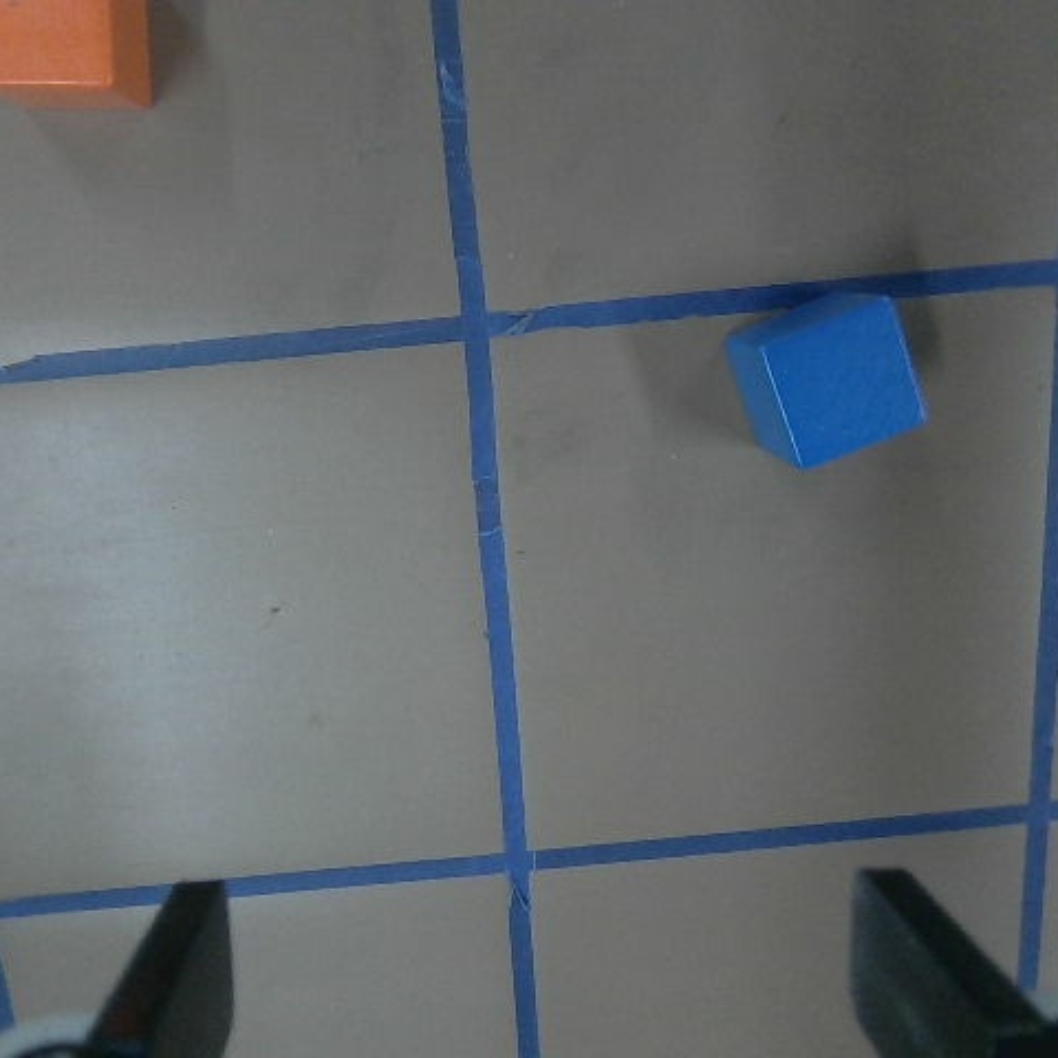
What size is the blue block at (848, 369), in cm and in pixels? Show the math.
Real span ~ 6.3 cm
Edge pixels: (746, 409), (906, 348)
Span in pixels = sqrt((906 - 746)**2 + (409 - 348)**2) = 171 px
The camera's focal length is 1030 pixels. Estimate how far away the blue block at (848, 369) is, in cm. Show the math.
Distance from the camera = focal length * real span / span in pixels = 1030 * 6.3 / 171 = 37.9 cm
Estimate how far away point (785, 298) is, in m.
0.409
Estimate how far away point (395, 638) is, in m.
0.441
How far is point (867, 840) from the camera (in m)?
0.469
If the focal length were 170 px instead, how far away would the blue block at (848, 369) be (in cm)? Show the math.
Distance from the camera = focal length * real span / span in pixels = 170 * 6.3 / 171 = 6.3 cm
